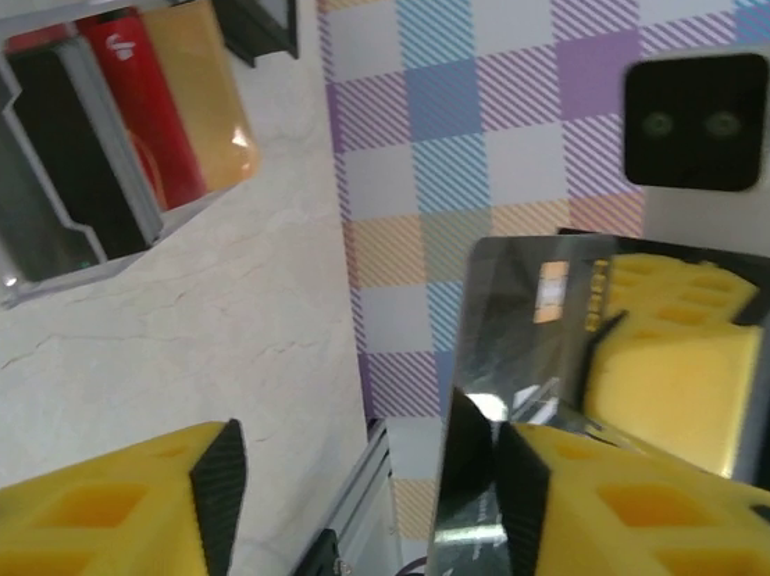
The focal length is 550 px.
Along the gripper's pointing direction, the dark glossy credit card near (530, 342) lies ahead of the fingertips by 1.8 centimeters.
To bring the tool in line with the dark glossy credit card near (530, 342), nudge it right.
